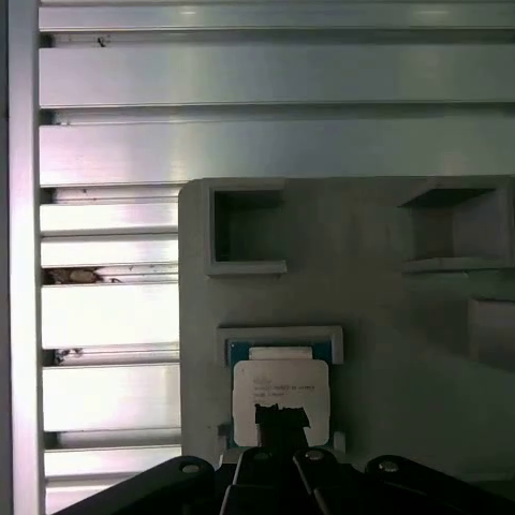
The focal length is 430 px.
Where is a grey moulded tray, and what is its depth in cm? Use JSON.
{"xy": [461, 219], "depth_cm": 20.0}
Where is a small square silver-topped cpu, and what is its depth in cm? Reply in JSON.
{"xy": [290, 383], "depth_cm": 18.9}
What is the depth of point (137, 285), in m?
0.21
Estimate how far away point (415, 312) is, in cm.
20.7
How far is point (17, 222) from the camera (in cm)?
20.8
